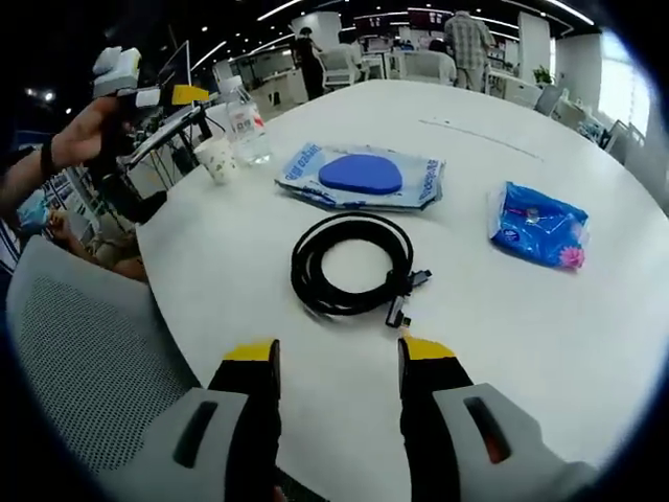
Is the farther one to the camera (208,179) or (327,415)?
(208,179)

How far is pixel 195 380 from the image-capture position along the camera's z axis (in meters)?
0.14

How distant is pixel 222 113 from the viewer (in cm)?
143.5

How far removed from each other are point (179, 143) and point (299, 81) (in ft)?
9.50

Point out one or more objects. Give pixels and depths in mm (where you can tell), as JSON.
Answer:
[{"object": "white round table", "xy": [544, 345]}, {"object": "cable coil", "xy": [350, 261]}, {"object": "grey mesh chair", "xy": [73, 356]}, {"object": "flat pack", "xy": [361, 176], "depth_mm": 260}]

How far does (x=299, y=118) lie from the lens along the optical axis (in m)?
0.52

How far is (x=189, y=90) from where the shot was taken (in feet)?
0.57

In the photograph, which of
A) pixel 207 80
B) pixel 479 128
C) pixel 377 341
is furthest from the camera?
pixel 207 80

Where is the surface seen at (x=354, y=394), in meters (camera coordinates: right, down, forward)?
(0.011, 0.099, 0.125)

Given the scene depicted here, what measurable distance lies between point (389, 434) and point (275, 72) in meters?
5.77

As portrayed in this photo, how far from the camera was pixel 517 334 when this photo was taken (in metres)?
0.12

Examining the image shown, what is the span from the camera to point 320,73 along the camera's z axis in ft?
8.18

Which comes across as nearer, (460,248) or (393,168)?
(460,248)

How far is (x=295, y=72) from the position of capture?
295.7 centimetres

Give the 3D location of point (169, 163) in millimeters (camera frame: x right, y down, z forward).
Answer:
(-1144, -571, 1109)

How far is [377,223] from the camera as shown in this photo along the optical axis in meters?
0.21

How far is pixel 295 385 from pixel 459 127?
505 millimetres

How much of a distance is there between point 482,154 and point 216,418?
0.42 meters
